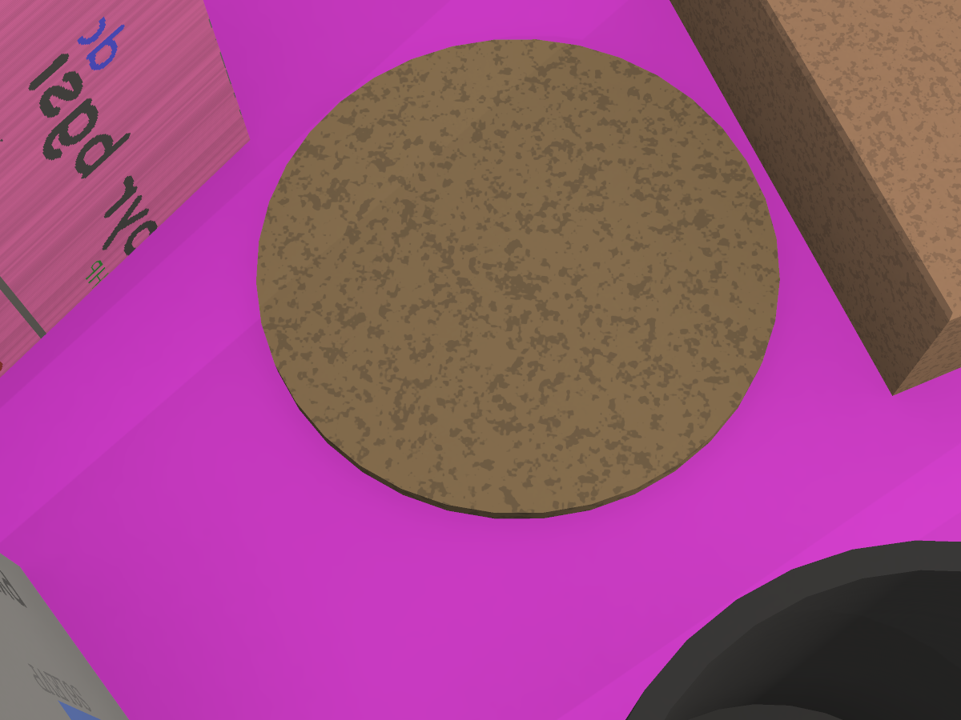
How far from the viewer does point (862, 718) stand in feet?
0.727

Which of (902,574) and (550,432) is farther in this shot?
(550,432)

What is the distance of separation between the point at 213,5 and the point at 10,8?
0.094 m

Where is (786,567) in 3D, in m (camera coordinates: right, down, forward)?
(0.053, 0.036, 0.242)

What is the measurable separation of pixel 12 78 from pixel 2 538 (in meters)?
0.085

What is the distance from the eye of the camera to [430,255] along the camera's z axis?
0.261 metres

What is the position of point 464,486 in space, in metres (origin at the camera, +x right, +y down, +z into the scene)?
(-0.003, 0.022, 0.244)

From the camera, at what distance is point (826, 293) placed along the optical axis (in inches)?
10.27

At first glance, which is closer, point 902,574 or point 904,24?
point 902,574

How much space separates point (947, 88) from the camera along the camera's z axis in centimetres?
23.4

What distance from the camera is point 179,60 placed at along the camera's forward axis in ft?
0.779

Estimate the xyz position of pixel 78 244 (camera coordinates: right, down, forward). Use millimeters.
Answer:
(-72, -21, 249)

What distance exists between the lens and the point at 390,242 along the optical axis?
0.262 meters

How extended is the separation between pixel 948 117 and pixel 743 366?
55 mm

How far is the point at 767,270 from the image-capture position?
258 mm

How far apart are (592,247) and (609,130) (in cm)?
2.5

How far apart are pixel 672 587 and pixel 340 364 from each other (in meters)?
0.071

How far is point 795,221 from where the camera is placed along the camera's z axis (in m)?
0.265

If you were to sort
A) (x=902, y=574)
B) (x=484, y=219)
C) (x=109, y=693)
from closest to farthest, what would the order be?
(x=902, y=574), (x=109, y=693), (x=484, y=219)

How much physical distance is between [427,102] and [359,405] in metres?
0.064

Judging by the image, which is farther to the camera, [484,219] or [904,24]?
[484,219]

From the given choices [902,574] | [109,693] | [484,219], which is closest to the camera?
[902,574]

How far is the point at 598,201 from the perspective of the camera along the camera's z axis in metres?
0.264
